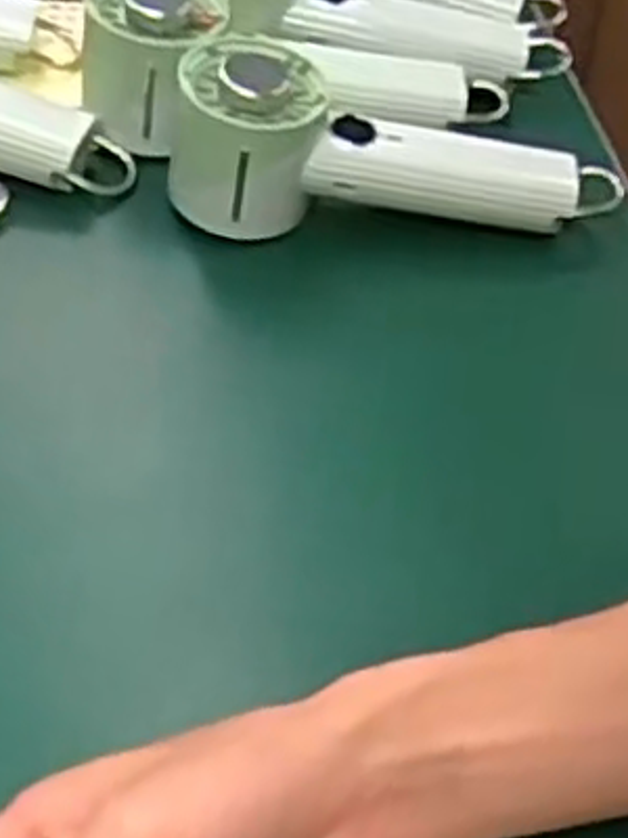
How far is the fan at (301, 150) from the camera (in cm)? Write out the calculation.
Edge pixels: (168, 178), (619, 178)
True span ≈ 19.4 cm
Span in the image = 619 - 168 = 451 px
Focal length ≈ 1310 px
Distance from the camera = focal length * true span / span in the image = 1310 * 19.4 / 451 = 56.4 cm
